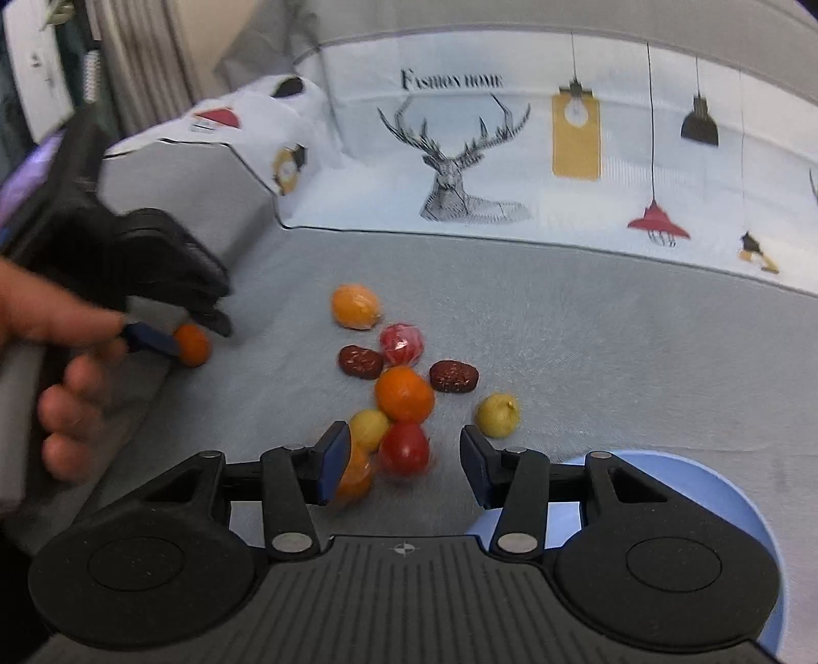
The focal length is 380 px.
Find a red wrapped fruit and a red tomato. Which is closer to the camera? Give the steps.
Red wrapped fruit: at (402, 345), depth ≈ 26.2 cm
Red tomato: at (404, 450), depth ≈ 20.7 cm
Depths: 20.7 < 26.2
Answer: red tomato
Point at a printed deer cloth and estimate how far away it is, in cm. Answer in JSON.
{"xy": [512, 153], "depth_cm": 41.3}
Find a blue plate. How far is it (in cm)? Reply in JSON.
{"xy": [716, 491], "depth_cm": 14.8}
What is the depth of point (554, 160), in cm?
39.6
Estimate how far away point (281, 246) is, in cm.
41.1
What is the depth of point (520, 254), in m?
0.35
